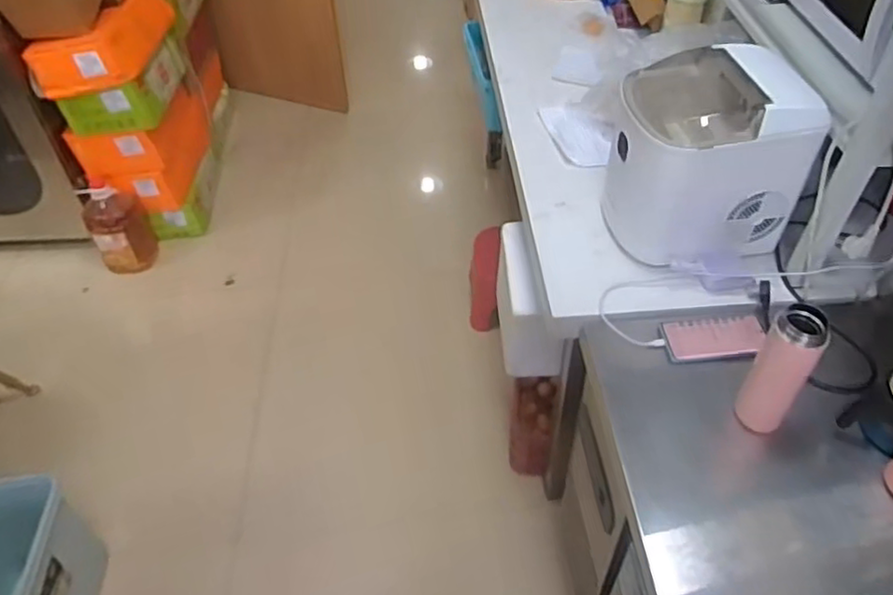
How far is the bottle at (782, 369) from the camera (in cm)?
83.8
